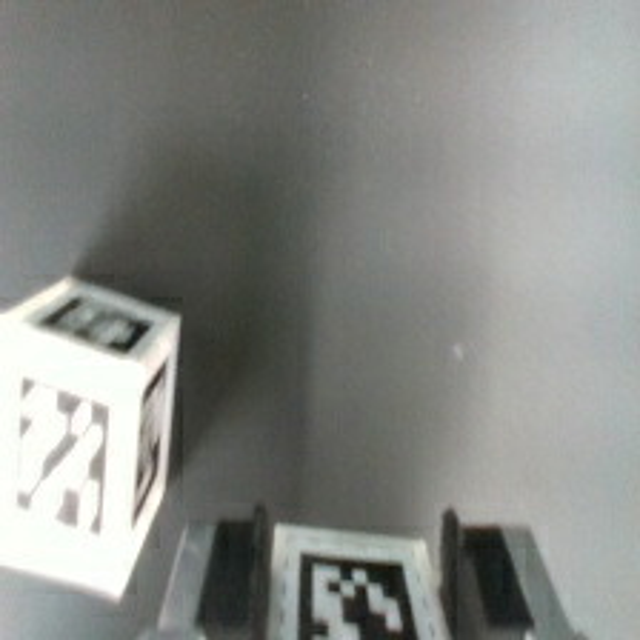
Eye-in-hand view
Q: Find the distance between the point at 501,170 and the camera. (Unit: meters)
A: ~0.120 m
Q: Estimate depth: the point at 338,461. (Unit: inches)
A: ~5.1 in
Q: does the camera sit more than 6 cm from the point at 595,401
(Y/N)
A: Y
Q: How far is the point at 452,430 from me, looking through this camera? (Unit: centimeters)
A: ~12.9 cm
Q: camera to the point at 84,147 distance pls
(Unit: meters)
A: ~0.114 m
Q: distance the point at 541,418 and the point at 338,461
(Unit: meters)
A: ~0.059 m
